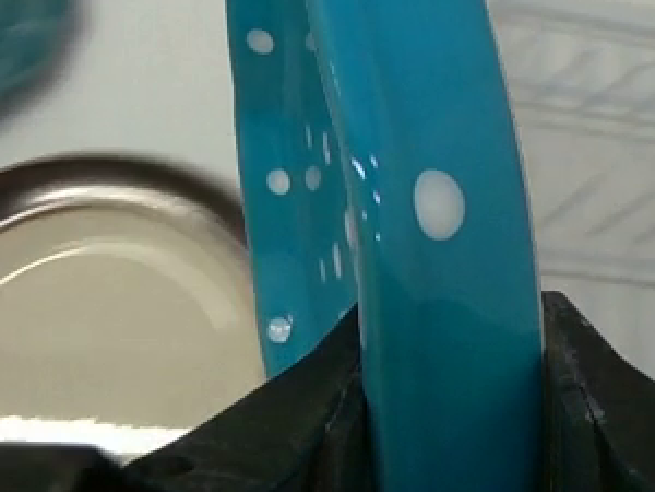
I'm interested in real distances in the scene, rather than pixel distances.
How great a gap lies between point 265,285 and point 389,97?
159 millimetres

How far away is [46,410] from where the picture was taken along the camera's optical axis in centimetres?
43.9

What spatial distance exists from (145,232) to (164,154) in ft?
0.160

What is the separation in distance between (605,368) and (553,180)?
0.422 meters

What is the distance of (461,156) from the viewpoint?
0.102 m

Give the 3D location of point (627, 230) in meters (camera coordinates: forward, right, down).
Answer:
(0.495, 0.178, -0.008)

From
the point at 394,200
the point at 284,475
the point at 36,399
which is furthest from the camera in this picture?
the point at 36,399

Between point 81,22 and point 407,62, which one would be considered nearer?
point 407,62

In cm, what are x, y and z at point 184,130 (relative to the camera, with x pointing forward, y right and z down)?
(50.4, -8.0, -6.6)

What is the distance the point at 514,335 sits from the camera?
103mm

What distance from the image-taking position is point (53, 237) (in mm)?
470

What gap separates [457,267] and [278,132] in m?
0.158

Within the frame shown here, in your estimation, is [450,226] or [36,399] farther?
[36,399]

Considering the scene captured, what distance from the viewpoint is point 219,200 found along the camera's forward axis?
0.465 meters

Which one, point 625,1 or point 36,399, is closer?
point 36,399

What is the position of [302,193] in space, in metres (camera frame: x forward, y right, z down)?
(0.250, -0.007, -0.015)

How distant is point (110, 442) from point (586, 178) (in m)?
0.299

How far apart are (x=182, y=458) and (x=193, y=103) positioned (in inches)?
17.60

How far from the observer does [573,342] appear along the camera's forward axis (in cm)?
10.9

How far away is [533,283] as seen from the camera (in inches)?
4.11

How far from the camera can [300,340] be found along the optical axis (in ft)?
0.829

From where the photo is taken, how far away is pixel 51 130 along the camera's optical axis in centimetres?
50.0

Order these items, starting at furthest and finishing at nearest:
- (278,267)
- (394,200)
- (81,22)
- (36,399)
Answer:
(81,22) → (36,399) → (278,267) → (394,200)
